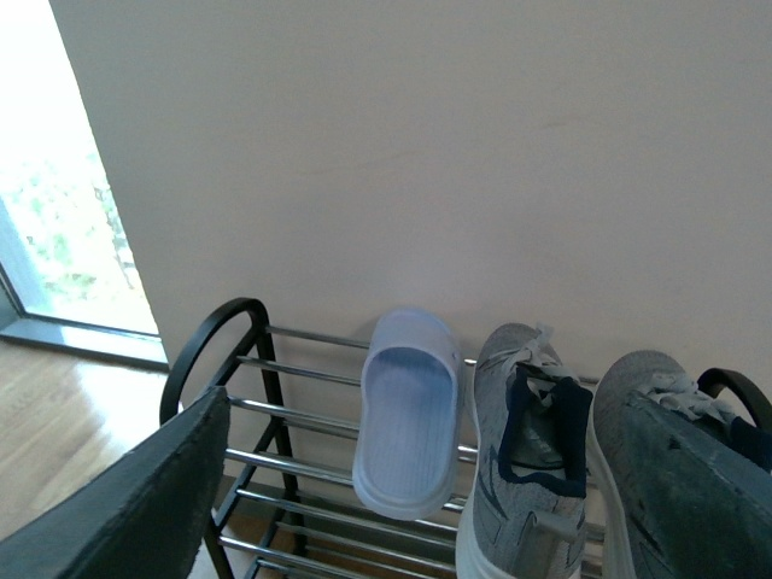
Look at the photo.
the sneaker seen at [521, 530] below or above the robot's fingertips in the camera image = below
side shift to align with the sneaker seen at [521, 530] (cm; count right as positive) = 6.8
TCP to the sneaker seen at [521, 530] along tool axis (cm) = 9.0
